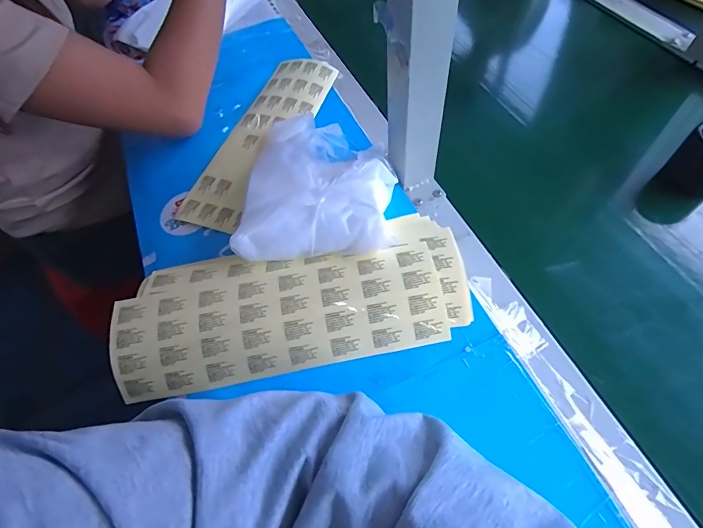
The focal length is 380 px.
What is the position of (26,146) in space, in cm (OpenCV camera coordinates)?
(-38.9, -14.0, 45.3)

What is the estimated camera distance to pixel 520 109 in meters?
1.643

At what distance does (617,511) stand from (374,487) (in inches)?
7.47

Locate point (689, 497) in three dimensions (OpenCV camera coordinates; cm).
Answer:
(25.4, 17.5, 28.5)

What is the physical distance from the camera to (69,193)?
0.555 meters

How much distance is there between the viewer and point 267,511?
20.8cm

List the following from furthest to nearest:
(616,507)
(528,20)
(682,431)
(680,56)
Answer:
1. (528,20)
2. (680,56)
3. (682,431)
4. (616,507)

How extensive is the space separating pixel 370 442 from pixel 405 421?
3.7 centimetres

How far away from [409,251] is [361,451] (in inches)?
7.28

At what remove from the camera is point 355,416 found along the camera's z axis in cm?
24.3

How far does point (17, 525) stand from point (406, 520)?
172 mm

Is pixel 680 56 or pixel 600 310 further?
pixel 680 56

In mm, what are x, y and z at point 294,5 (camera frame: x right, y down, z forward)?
(-103, -463, 679)

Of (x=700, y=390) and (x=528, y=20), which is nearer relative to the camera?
(x=700, y=390)

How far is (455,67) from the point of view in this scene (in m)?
1.518

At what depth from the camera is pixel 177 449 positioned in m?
0.206

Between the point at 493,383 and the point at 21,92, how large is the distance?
53.3 centimetres

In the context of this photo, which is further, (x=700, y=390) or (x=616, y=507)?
(x=700, y=390)

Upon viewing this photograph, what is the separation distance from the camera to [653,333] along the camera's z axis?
0.337m

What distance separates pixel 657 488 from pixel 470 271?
0.213 m

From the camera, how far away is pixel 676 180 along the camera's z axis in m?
0.415

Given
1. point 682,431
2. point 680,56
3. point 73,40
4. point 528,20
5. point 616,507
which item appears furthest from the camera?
point 528,20

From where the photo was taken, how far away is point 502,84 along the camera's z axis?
155.4 centimetres
